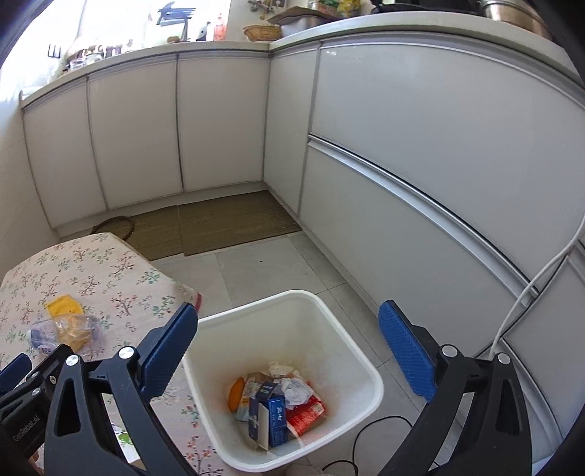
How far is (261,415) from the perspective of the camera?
31.9 cm

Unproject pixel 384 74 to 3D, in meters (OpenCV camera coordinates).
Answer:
(0.205, -0.357, 0.350)

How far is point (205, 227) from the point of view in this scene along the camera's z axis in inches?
35.95

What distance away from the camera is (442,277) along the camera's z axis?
35.6 centimetres

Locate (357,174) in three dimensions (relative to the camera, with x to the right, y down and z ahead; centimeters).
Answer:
(17.1, -16.8, 52.5)

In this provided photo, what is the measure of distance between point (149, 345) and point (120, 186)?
3.468 ft

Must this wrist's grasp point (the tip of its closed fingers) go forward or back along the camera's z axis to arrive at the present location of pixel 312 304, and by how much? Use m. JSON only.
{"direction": "forward", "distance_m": 0.219}

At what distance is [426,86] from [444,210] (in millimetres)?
235

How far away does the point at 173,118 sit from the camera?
0.750 meters

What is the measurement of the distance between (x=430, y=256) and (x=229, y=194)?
98.1cm

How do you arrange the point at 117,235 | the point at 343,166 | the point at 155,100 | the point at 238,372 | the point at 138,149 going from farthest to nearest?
1. the point at 117,235
2. the point at 138,149
3. the point at 155,100
4. the point at 343,166
5. the point at 238,372

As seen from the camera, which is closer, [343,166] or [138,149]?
[343,166]

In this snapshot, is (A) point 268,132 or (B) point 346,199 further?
(A) point 268,132

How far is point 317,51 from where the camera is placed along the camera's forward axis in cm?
49.8

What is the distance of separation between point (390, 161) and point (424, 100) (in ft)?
0.513

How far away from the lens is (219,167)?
992 millimetres

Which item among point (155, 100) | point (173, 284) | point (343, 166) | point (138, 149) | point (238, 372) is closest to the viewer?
point (173, 284)

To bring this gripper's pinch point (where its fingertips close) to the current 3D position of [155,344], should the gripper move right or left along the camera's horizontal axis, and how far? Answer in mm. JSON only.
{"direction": "left", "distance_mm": 52}

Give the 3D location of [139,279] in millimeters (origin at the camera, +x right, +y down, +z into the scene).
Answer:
(-275, 68, 348)

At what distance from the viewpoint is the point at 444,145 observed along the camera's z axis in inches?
11.69

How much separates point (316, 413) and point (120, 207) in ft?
3.656

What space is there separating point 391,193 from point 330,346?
33.0 cm

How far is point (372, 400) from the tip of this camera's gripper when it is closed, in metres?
0.221

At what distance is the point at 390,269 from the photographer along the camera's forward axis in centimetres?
48.9

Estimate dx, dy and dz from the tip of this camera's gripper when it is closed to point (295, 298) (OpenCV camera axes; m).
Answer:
(0.011, 0.053, 0.225)

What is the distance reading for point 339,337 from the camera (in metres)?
0.303

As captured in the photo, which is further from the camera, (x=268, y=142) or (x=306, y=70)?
(x=268, y=142)
